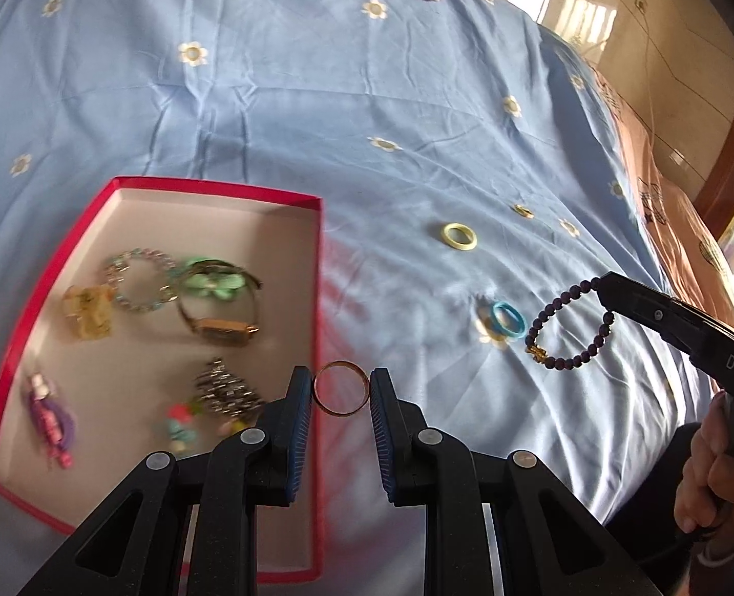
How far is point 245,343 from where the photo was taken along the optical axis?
0.195 m

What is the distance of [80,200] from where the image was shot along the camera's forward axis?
23.7 centimetres

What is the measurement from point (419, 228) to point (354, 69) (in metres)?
0.327

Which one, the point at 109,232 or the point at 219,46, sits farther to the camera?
the point at 219,46

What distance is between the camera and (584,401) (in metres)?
0.220

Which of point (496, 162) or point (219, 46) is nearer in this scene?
point (219, 46)

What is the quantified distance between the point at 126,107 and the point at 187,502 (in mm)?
500

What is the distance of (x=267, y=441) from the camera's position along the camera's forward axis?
0.074 metres

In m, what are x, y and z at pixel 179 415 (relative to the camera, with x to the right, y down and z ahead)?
(-0.107, 0.069, 0.150)

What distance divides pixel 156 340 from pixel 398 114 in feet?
1.548

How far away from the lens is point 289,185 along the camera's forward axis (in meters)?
0.324

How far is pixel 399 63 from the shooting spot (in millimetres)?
442

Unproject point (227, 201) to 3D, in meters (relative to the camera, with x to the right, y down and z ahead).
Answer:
(-0.128, -0.090, 0.262)

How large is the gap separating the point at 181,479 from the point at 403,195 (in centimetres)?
33.0

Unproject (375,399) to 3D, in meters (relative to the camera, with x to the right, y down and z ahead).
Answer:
(0.003, 0.034, 0.104)

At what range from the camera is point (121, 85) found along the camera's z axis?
0.273 meters

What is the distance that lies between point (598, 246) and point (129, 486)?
24.85 inches

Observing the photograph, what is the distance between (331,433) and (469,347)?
0.128 meters

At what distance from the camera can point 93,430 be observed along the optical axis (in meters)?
0.123

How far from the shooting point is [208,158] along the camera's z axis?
0.334m

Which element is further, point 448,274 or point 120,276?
point 448,274

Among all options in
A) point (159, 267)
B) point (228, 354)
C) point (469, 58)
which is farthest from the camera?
point (469, 58)

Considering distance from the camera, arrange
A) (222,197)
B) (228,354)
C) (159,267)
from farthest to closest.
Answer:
1. (222,197)
2. (159,267)
3. (228,354)
